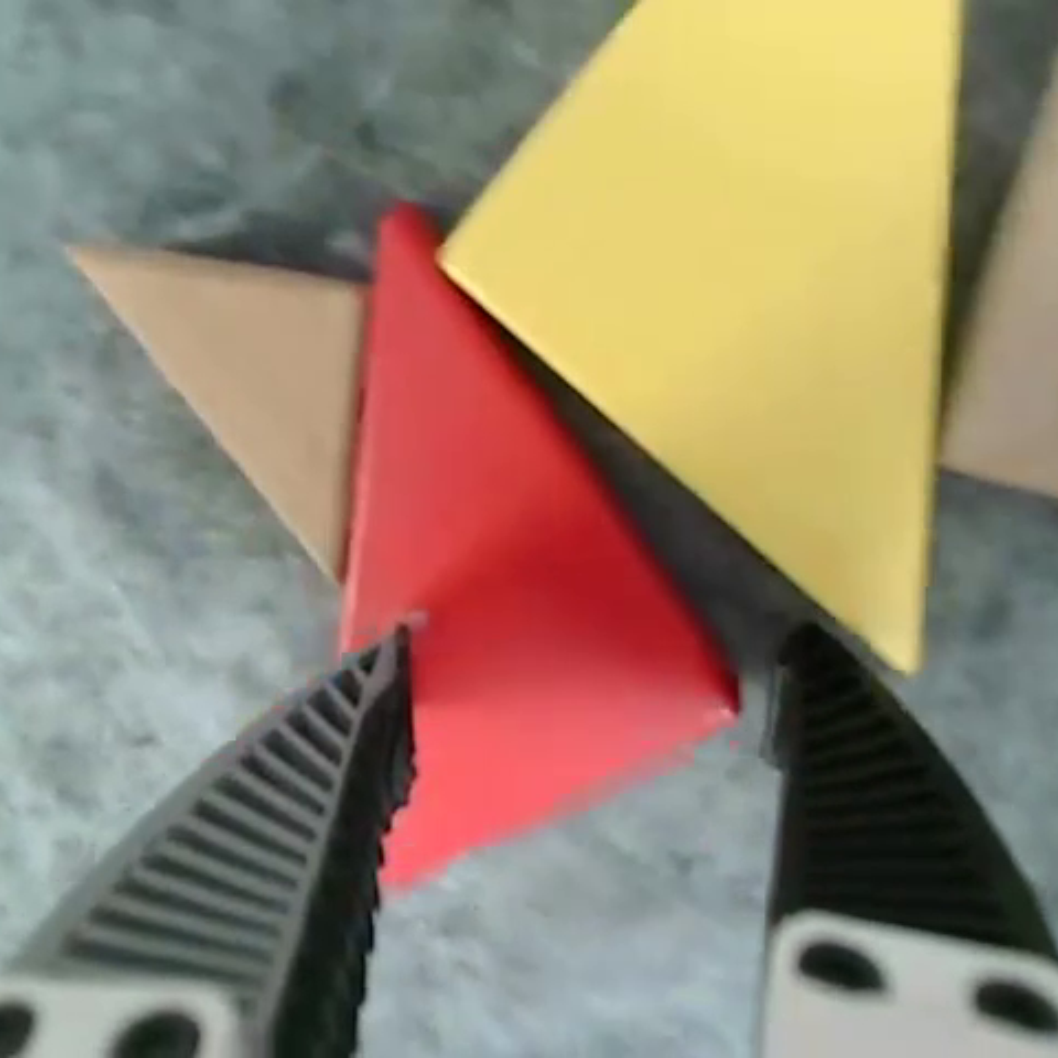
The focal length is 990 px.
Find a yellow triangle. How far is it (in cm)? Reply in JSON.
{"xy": [710, 236], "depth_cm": 9.7}
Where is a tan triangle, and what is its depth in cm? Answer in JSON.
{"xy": [256, 342], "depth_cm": 11.3}
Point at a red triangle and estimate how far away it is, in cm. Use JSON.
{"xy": [565, 671], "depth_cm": 12.3}
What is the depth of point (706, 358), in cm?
10.1
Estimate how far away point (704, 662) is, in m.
0.12
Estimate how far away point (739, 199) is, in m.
0.10
